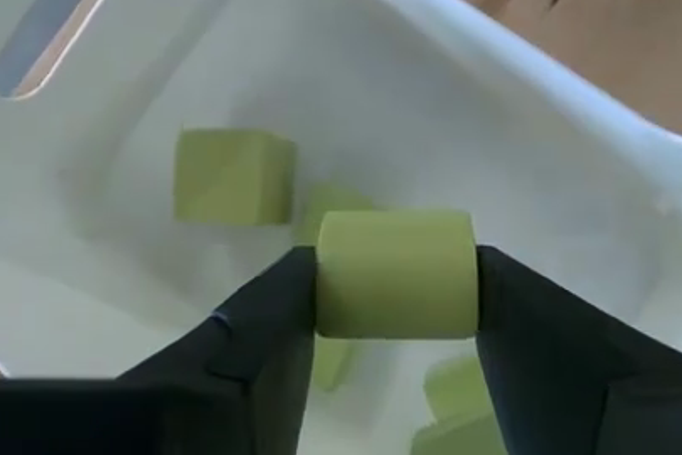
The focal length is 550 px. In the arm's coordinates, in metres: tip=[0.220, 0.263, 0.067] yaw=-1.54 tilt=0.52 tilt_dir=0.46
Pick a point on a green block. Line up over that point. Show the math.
Green block: at (394, 272)
Where the gripper would land: (399, 275)
Gap right in the picture ≈ 0.002 m
Gap up in the picture ≈ 0.002 m
Picture right, in the arm's axes = (cos(yaw), sin(yaw)) = (cos(-1.54), sin(-1.54)) = (0.031, -1.000)
Picture up, in the arm's axes = (-sin(yaw), cos(yaw)) = (1.000, 0.031)
Move = gap right · picture right + gap up · picture up = 0.002 · (0.031, -1.000) + 0.002 · (1.000, 0.031) = (0.002, -0.002) m
Goal = tip + move = (0.220, 0.263) + (0.002, -0.002) = (0.222, 0.261) m
Length of the move = √(0.002² + (-0.002)²) = 0.003 m
Lined up to begin with (within 0.02 m)? 0.003 < 0.02, so yes
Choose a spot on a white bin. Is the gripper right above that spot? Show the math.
White bin: at (514, 93)
Where the gripper would land: (399, 275)
Gap right in the picture ≈ 0.028 m
Gap up in the picture ≈ 0.053 m
Picture right, in the arm's axes = (cos(yaw), sin(yaw)) = (cos(-1.54), sin(-1.54)) = (0.031, -1.000)
Picture up, in the arm's axes = (-sin(yaw), cos(yaw)) = (1.000, 0.031)
Move = gap right · picture right + gap up · picture up = 0.028 · (0.031, -1.000) + 0.053 · (1.000, 0.031) = (0.054, -0.026) m
Goal = tip + move = (0.220, 0.263) + (0.054, -0.026) = (0.274, 0.237) m
Length of the move = √(0.054² + (-0.026)²) = 0.060 m
Lined up (within 0.02 m)? 0.060 ≥ 0.02, so no
